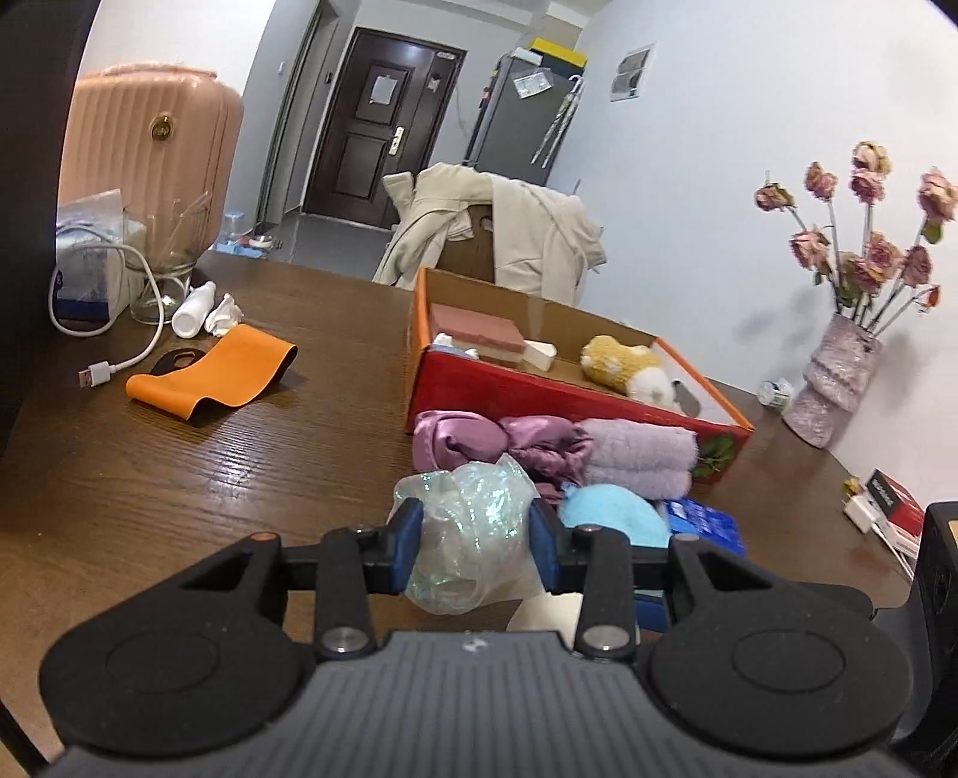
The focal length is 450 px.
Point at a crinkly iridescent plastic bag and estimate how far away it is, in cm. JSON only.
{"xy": [467, 533], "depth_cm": 14.1}
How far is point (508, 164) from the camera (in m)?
2.714
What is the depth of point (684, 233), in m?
1.302
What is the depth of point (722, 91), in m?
1.103
